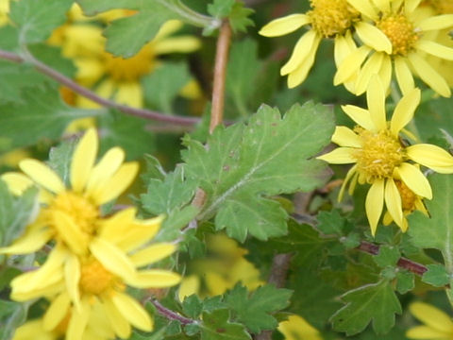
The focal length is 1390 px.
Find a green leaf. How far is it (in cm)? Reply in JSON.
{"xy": [259, 168], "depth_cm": 25.1}
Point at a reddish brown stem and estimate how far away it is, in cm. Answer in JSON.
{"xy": [220, 76], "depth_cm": 28.0}
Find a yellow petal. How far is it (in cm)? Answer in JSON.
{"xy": [83, 160], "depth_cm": 22.9}
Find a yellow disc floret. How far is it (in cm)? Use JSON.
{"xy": [377, 154], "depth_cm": 24.7}
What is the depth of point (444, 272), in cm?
24.3
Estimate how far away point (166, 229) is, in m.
0.23
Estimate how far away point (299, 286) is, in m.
0.28
